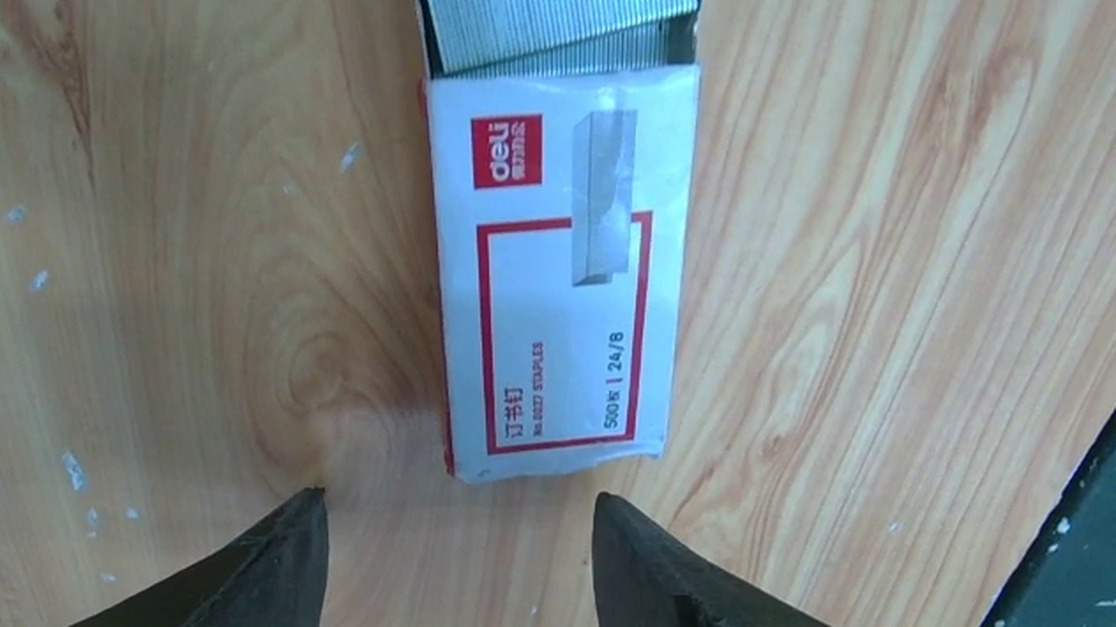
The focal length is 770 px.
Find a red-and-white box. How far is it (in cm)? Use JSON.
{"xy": [558, 151], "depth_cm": 10.9}
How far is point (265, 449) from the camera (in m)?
0.144
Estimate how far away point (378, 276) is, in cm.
12.9
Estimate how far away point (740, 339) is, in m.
0.142
